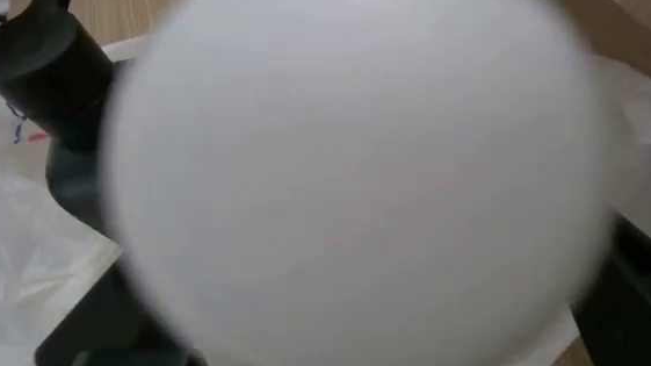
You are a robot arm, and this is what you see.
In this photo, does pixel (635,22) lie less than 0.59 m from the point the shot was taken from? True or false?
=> true
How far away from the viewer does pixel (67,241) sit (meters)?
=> In camera coordinates, pixel (67,241) has a depth of 0.190 m.
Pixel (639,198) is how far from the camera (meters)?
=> The estimated depth of pixel (639,198) from the camera is 0.129 m.
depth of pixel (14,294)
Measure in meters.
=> The z-distance from the camera to pixel (14,294) is 0.167 m.
